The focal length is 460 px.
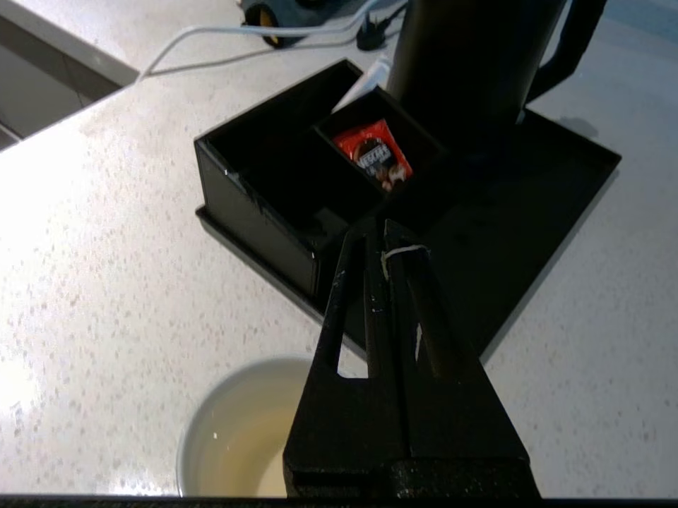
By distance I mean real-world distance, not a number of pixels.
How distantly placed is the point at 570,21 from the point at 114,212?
0.428m

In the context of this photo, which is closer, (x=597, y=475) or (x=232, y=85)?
(x=597, y=475)

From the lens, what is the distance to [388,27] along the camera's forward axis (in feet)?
1.974

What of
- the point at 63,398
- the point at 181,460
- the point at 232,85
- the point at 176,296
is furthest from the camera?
the point at 232,85

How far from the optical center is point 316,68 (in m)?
0.542

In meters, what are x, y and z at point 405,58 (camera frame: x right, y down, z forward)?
(0.056, -0.163, 0.385)

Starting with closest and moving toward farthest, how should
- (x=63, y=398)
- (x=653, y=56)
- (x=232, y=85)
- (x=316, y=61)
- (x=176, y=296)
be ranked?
(x=63, y=398)
(x=176, y=296)
(x=232, y=85)
(x=316, y=61)
(x=653, y=56)

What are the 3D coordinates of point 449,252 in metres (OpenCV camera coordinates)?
(0.092, 0.000, 0.383)

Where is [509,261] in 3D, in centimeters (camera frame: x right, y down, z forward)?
(14.3, 0.7, 38.3)

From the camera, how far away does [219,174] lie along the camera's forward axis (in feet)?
1.013

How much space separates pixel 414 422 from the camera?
7.2 centimetres

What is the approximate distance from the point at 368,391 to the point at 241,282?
287mm

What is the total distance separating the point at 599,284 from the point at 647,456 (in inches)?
5.47

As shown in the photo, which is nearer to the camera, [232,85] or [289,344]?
[289,344]

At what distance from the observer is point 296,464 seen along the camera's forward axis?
0.066 meters

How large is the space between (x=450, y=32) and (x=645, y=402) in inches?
11.98

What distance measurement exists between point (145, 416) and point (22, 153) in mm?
285

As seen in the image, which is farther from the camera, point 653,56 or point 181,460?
point 653,56

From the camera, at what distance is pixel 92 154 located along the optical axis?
16.64 inches

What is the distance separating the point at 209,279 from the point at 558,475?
0.276 metres

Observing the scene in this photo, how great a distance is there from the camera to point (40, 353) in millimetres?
305

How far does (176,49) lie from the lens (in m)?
0.541

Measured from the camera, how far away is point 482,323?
0.343 metres
